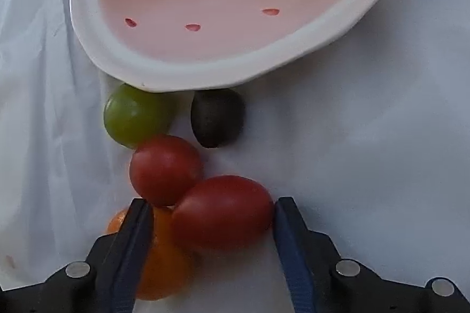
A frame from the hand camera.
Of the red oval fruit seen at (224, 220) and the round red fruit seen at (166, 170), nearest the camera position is the red oval fruit.
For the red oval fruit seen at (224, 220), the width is 3.7 centimetres.
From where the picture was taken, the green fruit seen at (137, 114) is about 14.3 centimetres away.
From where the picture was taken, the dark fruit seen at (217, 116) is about 12.7 centimetres away.
